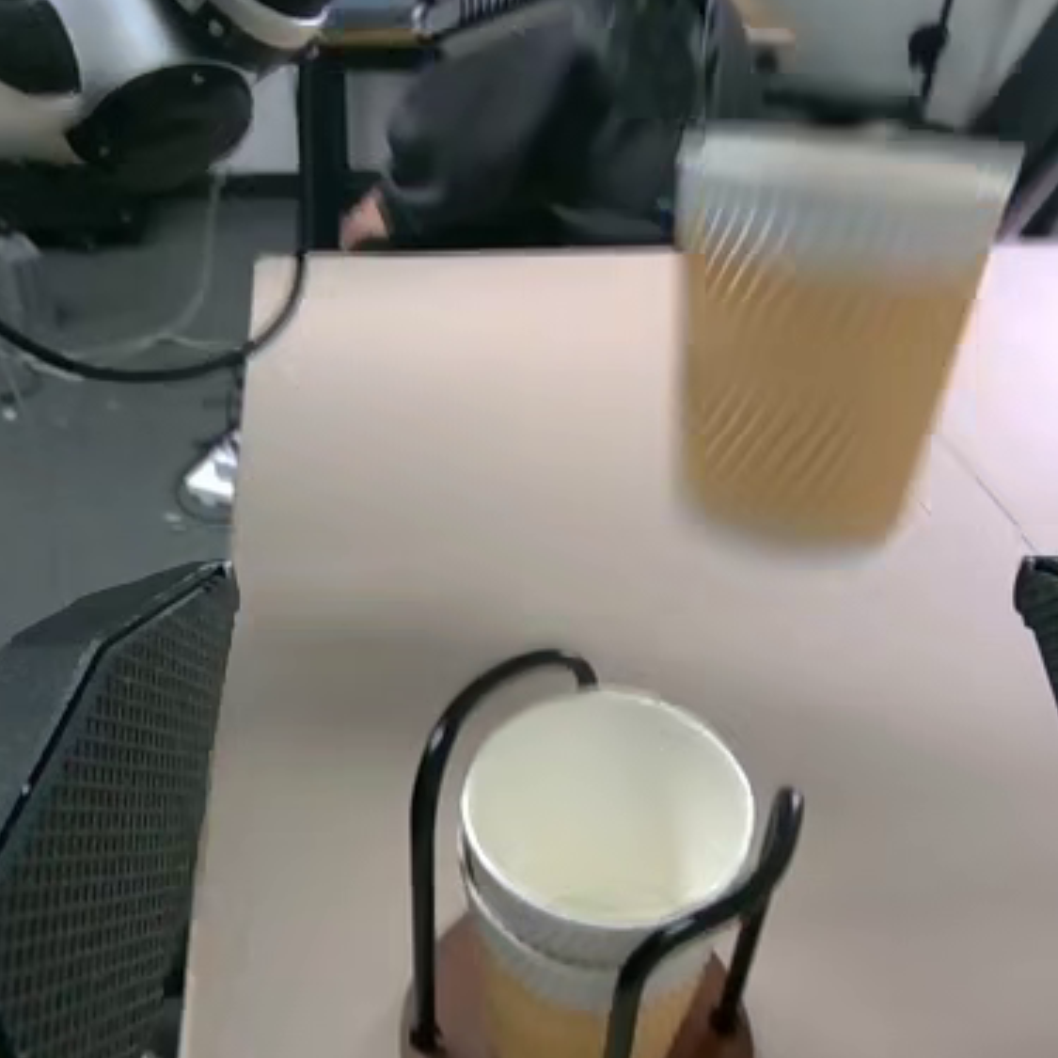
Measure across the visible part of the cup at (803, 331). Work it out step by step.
True span ≈ 5.7 cm
Opposite edges: (688, 321), (954, 346)
Apparent span = √((954 − 688)² + (346 − 321)²) = 267 px
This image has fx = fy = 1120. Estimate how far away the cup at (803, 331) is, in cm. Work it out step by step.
Distance from the camera = focal length × true span ÷ apparent span = 1120 × 5.7 ÷ 267 = 23.9 cm
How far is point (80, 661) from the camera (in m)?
0.074
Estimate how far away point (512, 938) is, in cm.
25.1
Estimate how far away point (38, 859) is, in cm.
6.4
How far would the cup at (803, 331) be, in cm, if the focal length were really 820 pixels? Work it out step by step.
Distance from the camera = focal length × true span ÷ apparent span = 820 × 5.7 ÷ 267 = 17.5 cm
